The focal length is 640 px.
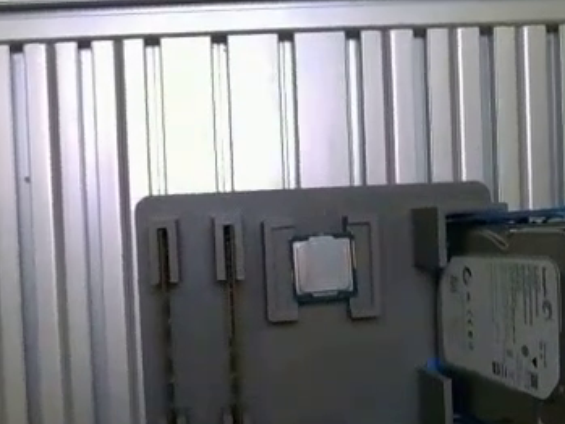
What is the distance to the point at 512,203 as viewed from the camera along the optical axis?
1.315 feet

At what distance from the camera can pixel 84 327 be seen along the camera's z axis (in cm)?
35.9

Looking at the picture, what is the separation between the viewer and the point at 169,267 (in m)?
0.34

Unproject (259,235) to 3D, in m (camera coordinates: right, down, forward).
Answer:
(-0.014, 0.014, 0.369)

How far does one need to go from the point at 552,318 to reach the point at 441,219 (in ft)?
0.30

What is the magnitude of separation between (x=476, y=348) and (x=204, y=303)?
0.478ft

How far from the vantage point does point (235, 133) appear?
379 mm

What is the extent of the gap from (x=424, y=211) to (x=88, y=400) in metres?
0.22

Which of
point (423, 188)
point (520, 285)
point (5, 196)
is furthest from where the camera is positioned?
point (423, 188)

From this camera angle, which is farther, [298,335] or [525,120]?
[525,120]

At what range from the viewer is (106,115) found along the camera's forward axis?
1.208ft

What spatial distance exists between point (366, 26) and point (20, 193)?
0.743 ft

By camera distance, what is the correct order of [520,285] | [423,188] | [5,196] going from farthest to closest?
[423,188]
[5,196]
[520,285]

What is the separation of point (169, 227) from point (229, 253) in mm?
37

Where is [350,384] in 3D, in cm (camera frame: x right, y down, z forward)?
(3.9, 10.0, 37.4)

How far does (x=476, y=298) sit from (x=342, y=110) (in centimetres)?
13.2

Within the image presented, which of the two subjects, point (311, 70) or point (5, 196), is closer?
point (5, 196)

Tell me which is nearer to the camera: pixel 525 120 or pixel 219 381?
pixel 219 381

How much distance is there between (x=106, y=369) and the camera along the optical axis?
36.1 centimetres

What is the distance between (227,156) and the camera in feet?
1.24

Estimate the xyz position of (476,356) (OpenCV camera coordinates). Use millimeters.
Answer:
(97, 73, 332)

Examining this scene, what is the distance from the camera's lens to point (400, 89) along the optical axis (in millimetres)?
394

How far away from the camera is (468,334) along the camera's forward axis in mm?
342
